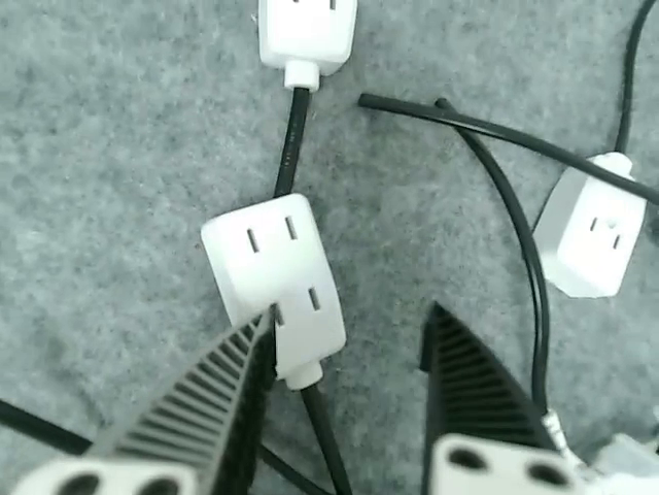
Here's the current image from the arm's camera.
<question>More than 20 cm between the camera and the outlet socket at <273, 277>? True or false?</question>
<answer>false</answer>
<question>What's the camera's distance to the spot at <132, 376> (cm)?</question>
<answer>roughly 15.0 cm</answer>
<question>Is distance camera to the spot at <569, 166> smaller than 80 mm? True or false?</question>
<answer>false</answer>
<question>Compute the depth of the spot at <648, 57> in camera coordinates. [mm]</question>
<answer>roughly 205 mm</answer>
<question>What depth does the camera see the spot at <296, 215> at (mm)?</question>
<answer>roughly 146 mm</answer>
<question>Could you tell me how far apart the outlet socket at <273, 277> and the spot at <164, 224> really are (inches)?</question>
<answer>roughly 1.5 in</answer>
